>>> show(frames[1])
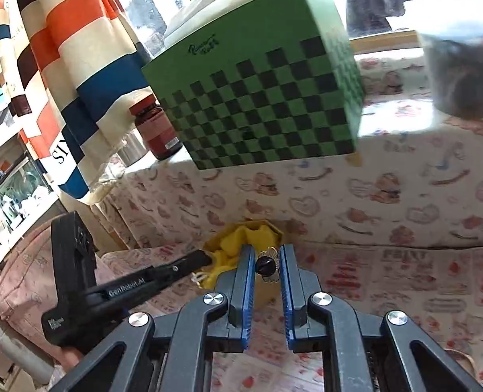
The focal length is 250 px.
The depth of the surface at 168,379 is 4.4cm.
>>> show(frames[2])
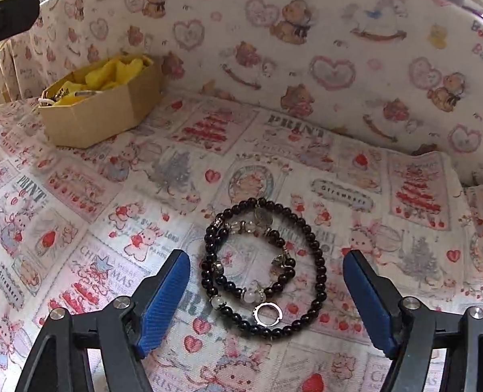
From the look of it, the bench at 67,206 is 14.4cm from the camera.
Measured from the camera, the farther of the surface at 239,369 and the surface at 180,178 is the surface at 180,178.
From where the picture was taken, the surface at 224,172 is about 16.5cm away.
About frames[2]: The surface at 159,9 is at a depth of 17.1cm.
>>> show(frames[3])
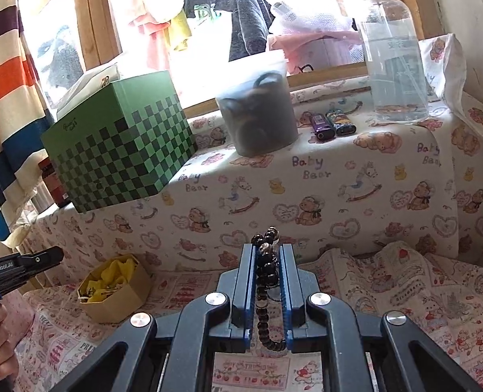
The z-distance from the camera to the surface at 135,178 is 26.0cm.
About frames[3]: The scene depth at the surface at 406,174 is 21.4cm.
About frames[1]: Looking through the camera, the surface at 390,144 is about 17.5cm away.
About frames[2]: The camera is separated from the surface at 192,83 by 23.0cm.
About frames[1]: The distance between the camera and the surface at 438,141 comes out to 14.8cm.
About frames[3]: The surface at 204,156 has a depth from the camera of 32.3cm.
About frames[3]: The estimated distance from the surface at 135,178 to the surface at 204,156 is 10.0cm.
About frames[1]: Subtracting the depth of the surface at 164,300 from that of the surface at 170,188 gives 5.7cm.
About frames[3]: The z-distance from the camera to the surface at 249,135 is 26.0cm.
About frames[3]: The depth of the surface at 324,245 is 28.3cm.
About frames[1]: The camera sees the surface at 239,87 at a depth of 17.9cm.
